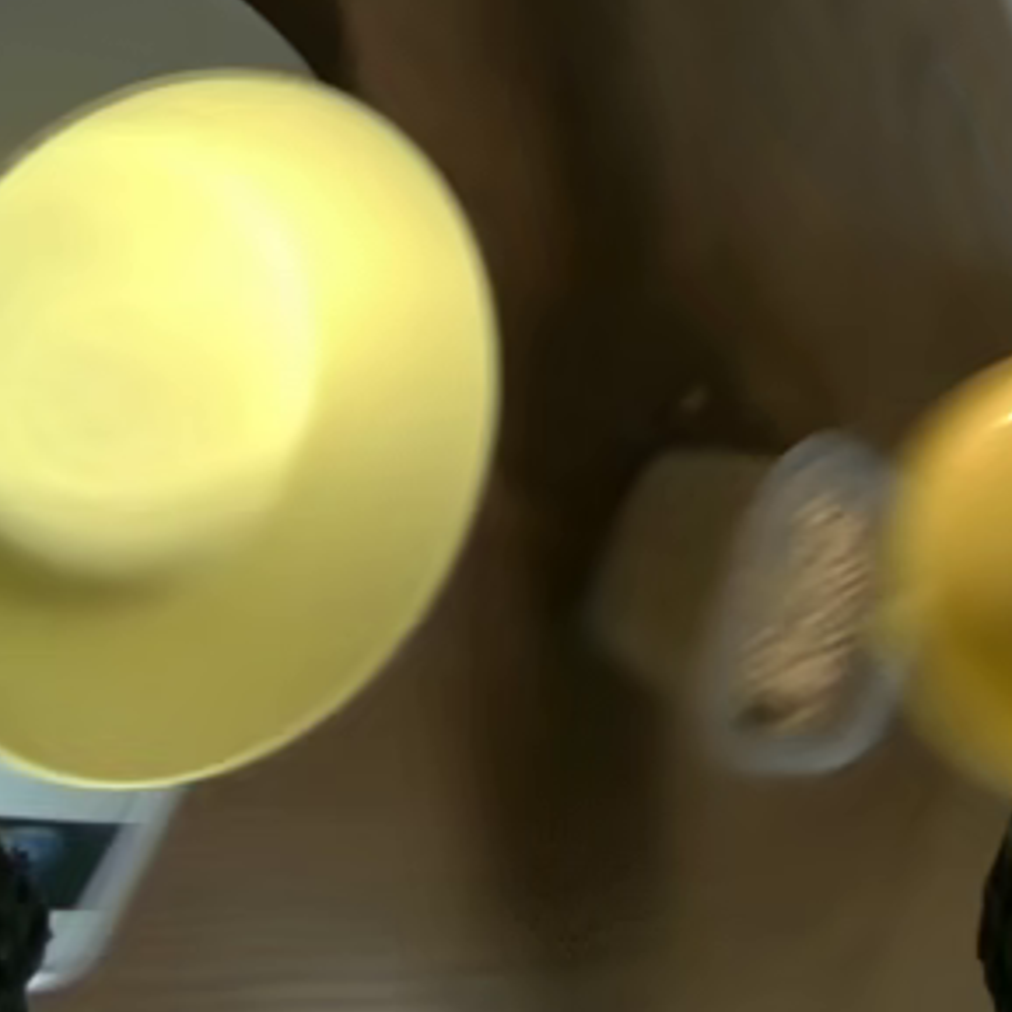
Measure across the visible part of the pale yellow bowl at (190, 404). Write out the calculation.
Real size ≈ 11.5 cm
Opposite edges: (15, 763), (347, 99)
Size in pixels = √((347 - 15)² + (763 - 99)²) = 742 px
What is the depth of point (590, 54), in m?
0.352
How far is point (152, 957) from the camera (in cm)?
31.0
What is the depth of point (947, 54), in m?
0.550
